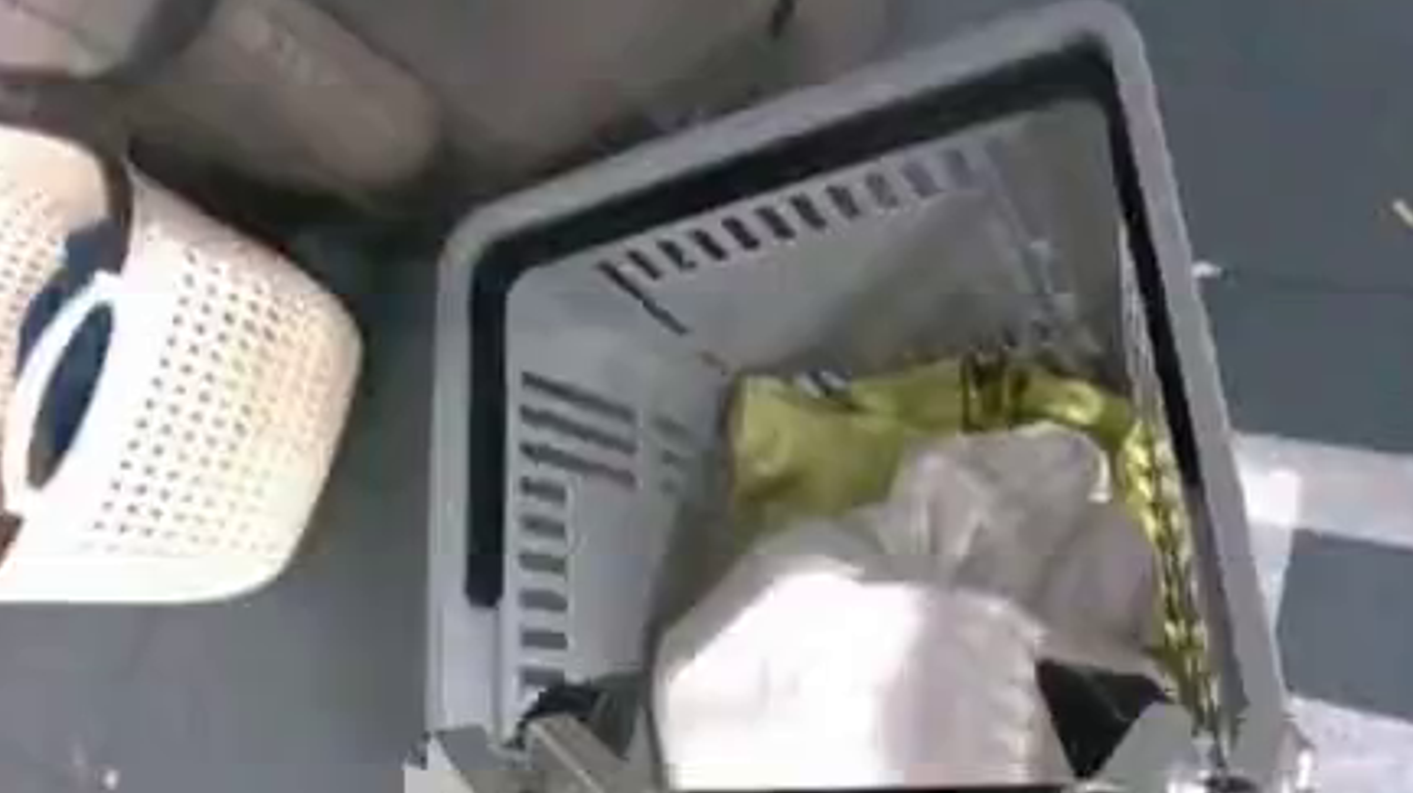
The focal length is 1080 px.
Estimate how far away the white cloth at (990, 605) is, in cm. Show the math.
True size ~ 17.7 cm
Opposite edges: (690, 613), (1154, 602)
Size in the image = sqrt((1154 - 690)**2 + (613 - 602)**2) = 464 px
Depth = focal length * true size / size in the image = 1080 * 17.7 / 464 = 41.2 cm
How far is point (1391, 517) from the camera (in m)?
0.420
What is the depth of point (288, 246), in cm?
76.0
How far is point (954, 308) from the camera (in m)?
0.448
